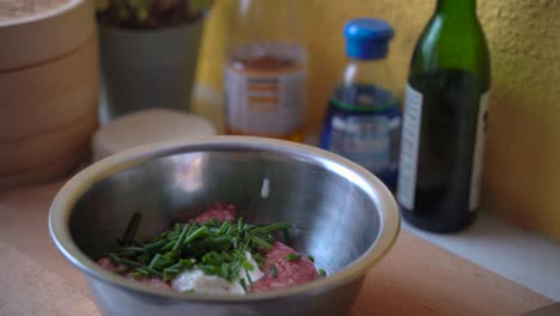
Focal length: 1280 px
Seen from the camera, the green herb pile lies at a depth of 84.2 cm.
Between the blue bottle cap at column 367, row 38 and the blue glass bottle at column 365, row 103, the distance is 7.1 cm.
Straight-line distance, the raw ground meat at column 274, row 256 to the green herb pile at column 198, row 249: 5.3 cm.
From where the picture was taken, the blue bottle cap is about 98.5 cm away.
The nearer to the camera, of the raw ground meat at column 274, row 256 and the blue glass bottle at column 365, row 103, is the raw ground meat.
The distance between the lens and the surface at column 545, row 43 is 94.7 cm.
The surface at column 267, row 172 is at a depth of 92.1 cm.
